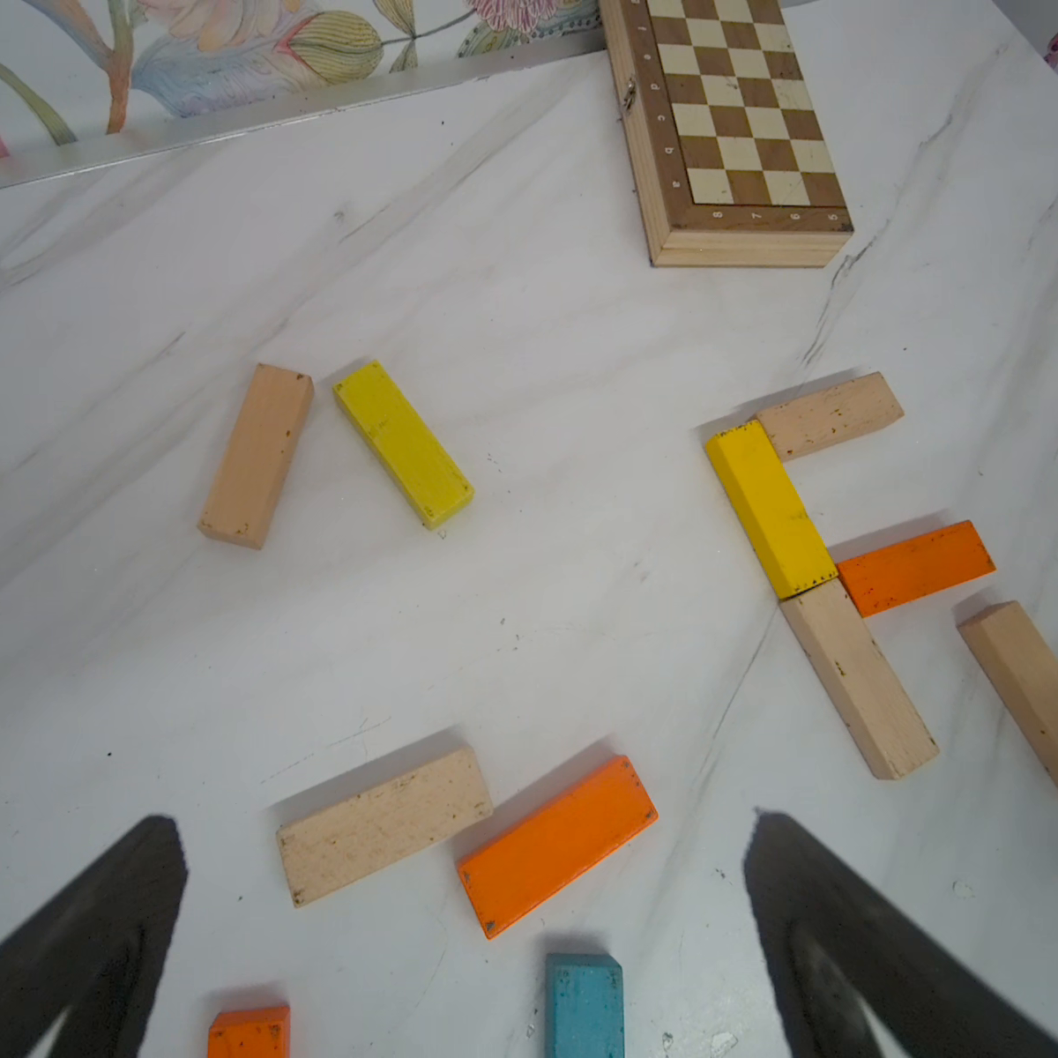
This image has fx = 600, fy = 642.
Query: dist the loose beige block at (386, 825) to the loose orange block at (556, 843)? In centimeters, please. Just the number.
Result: 7.4
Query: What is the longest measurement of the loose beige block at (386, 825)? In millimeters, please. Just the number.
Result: 88
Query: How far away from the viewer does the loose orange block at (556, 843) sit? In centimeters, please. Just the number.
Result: 25.7
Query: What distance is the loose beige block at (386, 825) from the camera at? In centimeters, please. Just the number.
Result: 25.2
